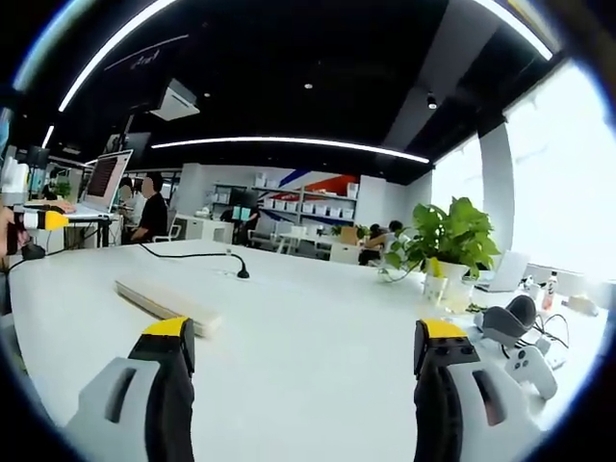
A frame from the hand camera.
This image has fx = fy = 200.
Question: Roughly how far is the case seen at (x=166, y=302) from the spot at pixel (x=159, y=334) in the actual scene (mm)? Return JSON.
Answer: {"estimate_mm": 241}

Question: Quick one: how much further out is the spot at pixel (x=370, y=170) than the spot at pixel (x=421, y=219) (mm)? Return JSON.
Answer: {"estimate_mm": 4471}

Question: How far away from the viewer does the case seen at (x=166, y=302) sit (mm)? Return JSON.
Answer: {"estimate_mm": 250}

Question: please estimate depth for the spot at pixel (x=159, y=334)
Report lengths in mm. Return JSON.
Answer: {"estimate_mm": 70}

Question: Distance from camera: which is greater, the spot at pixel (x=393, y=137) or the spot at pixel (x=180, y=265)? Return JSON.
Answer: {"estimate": "spot at pixel (x=393, y=137)"}

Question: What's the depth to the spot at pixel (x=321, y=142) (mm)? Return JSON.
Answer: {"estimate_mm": 3601}

